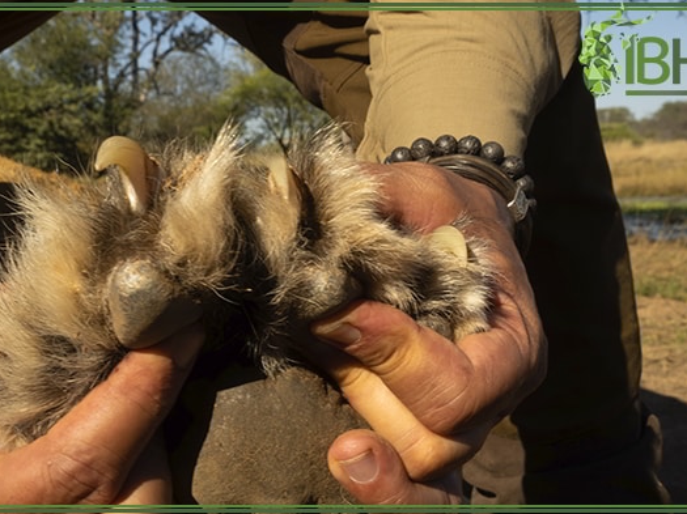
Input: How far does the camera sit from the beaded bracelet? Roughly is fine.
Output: 59 centimeters.
